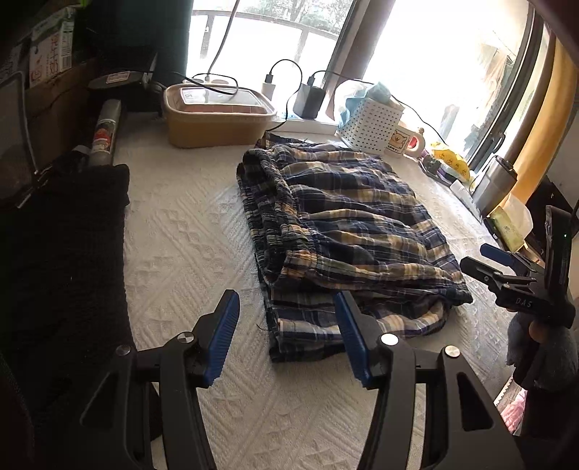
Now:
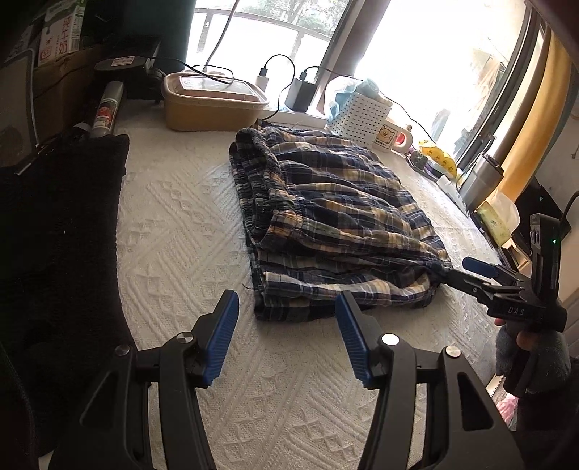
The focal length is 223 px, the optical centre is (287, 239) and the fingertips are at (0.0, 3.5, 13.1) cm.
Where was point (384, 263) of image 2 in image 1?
[398, 295]
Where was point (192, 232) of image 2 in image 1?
[202, 269]
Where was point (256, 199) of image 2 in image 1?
[267, 236]
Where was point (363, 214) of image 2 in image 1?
[379, 245]
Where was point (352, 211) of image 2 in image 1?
[367, 242]
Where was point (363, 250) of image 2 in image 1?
[378, 285]
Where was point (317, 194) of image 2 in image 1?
[331, 225]
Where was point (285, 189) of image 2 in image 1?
[297, 222]
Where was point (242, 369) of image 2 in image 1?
[259, 408]
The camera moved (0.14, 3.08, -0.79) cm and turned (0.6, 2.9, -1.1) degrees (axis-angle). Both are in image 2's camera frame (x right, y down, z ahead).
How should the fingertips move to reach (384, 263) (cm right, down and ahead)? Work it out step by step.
Match in image 1: (398, 295)
Lens distortion: too large to triangulate
Depth by eye ≈ 18.1 cm
Right of the camera ≈ 8.5 cm
Down from the camera ≈ 2.1 cm
Offset = (right, down, depth) - fingertips = (8.5, 2.1, 18.1) - (0.0, 3.5, 13.1) = (8.5, -1.4, 5.0) cm
Is that point where the fingertips would close? no
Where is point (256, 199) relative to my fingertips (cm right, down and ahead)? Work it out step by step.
Match in image 1: (267, 236)
Lens distortion: small
With the camera's turn undone = (267, 236) rotated by (-0.6, -2.9, 1.1) degrees = (256, 238)
Parallax in y = 238 - 199 = 39 px
Pixels from centre = 238 - 239 = -1 px
Depth = (focal length × move down - pixels from centre × move ahead) / parallax = (223 × 3.08 - (-1) × (-0.79)) / 39 = (686.84 - 0.79) / 39 = 686.05 / 39 = 17.6 cm
Right of the camera = (x - centre x) × depth / focal length = (256 - 287) × 17.6 / 223 = -2.4 cm
Down from the camera = (y - centre y) × depth / focal length = (199 - 239) × 17.6 / 223 = -3.2 cm
Offset = (right, down, depth) - fingertips = (-2.4, -3.2, 17.6) - (0.0, 3.5, 13.1) = (-2.4, -6.7, 4.5) cm
Is that point where the fingertips would close? no
